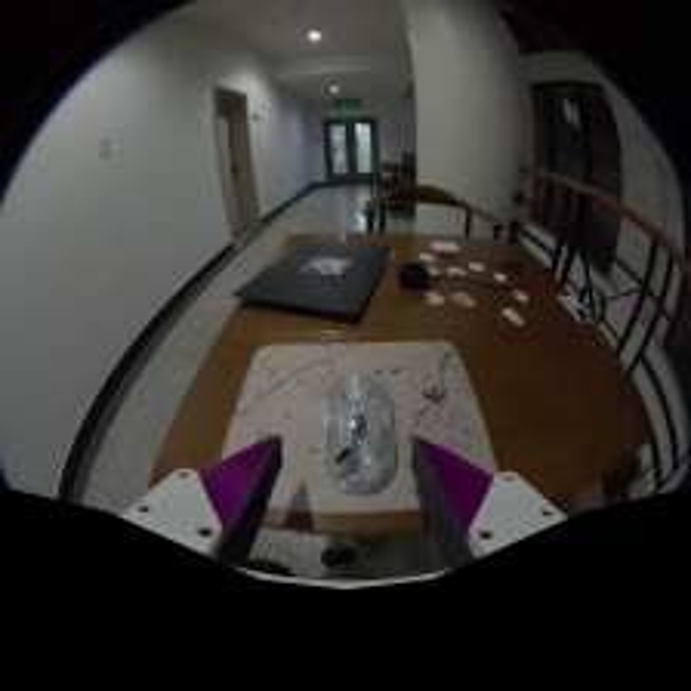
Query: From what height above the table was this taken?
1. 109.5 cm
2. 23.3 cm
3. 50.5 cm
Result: 2
